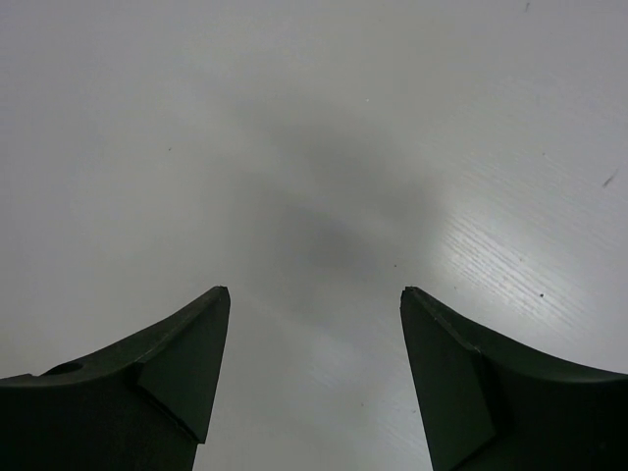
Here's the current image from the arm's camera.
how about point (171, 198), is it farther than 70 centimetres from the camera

No

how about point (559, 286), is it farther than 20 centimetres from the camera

Yes

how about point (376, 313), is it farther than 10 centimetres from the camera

Yes

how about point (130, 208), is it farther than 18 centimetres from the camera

Yes

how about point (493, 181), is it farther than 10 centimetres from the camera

Yes

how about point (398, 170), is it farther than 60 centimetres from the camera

No

